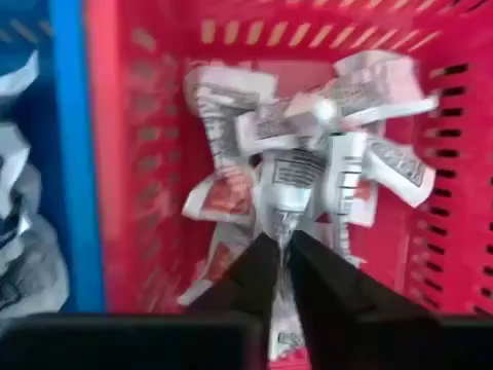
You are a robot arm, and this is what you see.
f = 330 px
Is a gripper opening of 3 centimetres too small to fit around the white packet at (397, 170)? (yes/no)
No.
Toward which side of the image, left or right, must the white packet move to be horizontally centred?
Left.
